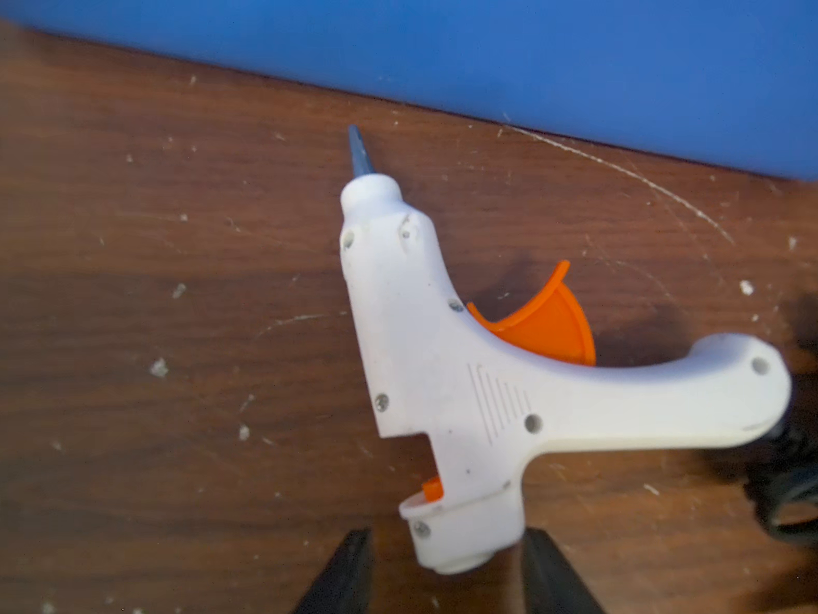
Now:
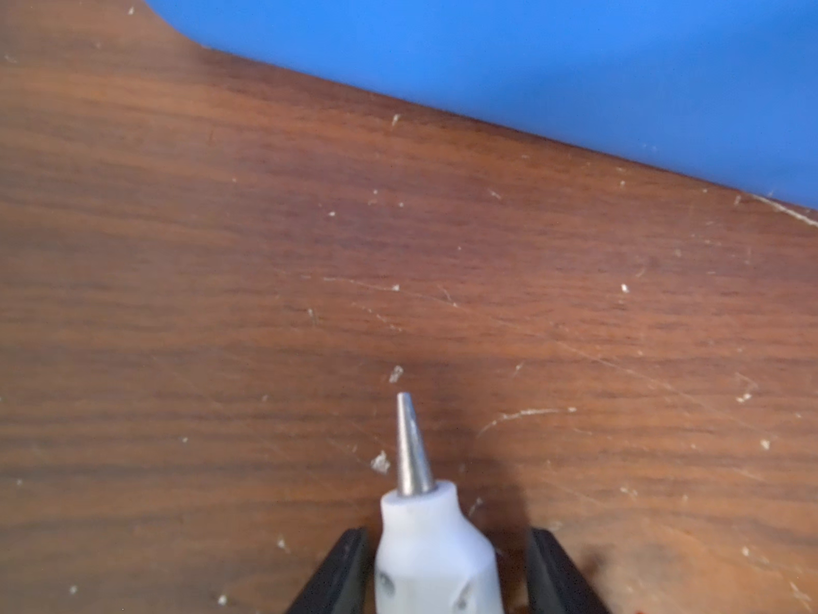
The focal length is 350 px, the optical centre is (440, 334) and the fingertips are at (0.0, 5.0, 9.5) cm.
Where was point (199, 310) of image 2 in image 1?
out of view
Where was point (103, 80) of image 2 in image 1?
out of view
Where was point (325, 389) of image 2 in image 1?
[111, 307]
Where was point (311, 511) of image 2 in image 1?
[90, 415]
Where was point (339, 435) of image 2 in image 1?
[121, 346]
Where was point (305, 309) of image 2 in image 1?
[97, 239]
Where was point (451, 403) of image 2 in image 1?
[229, 313]
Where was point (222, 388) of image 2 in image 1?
[11, 310]
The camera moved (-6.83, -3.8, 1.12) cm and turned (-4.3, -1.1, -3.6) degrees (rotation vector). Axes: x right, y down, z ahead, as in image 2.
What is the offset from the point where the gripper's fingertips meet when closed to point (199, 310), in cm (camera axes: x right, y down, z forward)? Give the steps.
Match in image 1: out of view, so can't triangulate
Estimated depth ≈ 10.1 cm
Right of the camera = (x - centre x) · depth / focal length = (199 - 440) · 10.1 / 350 = -7.0 cm
Down from the camera = (y - centre y) · depth / focal length = (310 - 334) · 10.1 / 350 = -0.7 cm
Offset = (right, down, depth) - fingertips = (-7.0, -0.7, 10.1) - (0.0, 5.0, 9.5) = (-7.0, -5.7, 0.6) cm
Would closing now pinch that exact spot? no
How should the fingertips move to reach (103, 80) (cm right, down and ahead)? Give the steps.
Match in image 1: out of view, so can't triangulate
Estimated depth ≈ 10.8 cm
Right of the camera ≈ -10.4 cm
Down from the camera ≈ -7.4 cm
Offset = (right, down, depth) - fingertips = (-10.4, -7.4, 10.8) - (0.0, 5.0, 9.5) = (-10.4, -12.4, 1.3) cm
Would closing now pinch that exact spot? no
